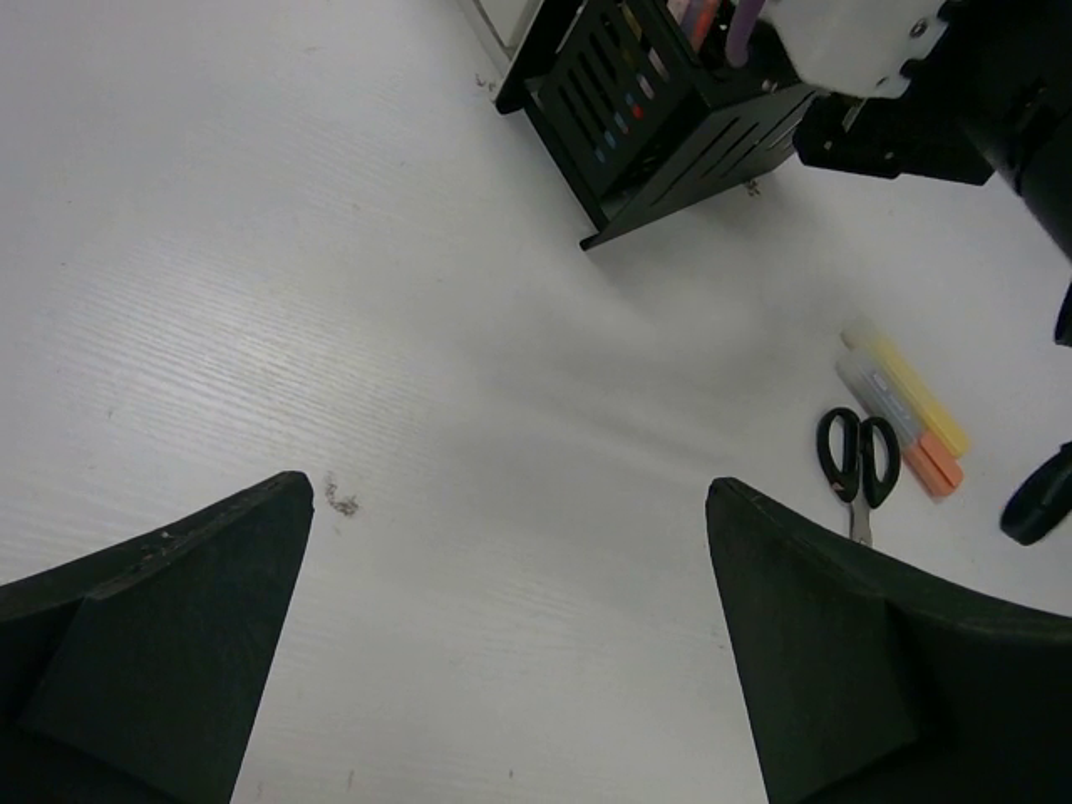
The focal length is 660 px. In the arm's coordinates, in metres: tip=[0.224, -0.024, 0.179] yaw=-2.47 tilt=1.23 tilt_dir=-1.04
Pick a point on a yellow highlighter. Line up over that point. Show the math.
Yellow highlighter: pixel (917, 394)
Where the gripper would land: (379, 556)
Offset right in the picture: about 0.352 m
Offset up in the picture: about 0.121 m
Picture right, in the arm's axes = (cos(yaw), sin(yaw)) = (cos(-2.47), sin(-2.47)) = (-0.783, -0.622)
Picture up, in the arm's axes = (-sin(yaw), cos(yaw)) = (0.622, -0.783)
Move = offset right * picture right + offset up * picture up = 0.352 * (-0.783, -0.622) + 0.121 * (0.622, -0.783) = (-0.200, -0.314) m
New position = tip + move = (0.224, -0.024) + (-0.200, -0.314) = (0.024, -0.338) m
Distance to move = sqrt((-0.200)^2 + (-0.314)^2) = 0.372 m
Lined up before moving (within 0.02 m)? 0.372 >= 0.02, so no
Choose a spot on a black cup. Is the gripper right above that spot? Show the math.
Black cup: pixel (662, 104)
Where the gripper would land: (379, 556)
Offset right in the picture: about 0.099 m
Offset up in the picture: about 0.203 m
Picture right, in the arm's axes = (cos(yaw), sin(yaw)) = (cos(-2.47), sin(-2.47)) = (-0.783, -0.622)
Picture up, in the arm's axes = (-sin(yaw), cos(yaw)) = (0.622, -0.783)
Move = offset right * picture right + offset up * picture up = 0.099 * (-0.783, -0.622) + 0.203 * (0.622, -0.783) = (0.049, -0.221) m
New position = tip + move = (0.224, -0.024) + (0.049, -0.221) = (0.273, -0.245) m
Distance to move = sqrt(0.049^2 + (-0.221)^2) = 0.226 m
Lined up (within 0.02 m)? 0.226 >= 0.02, so no
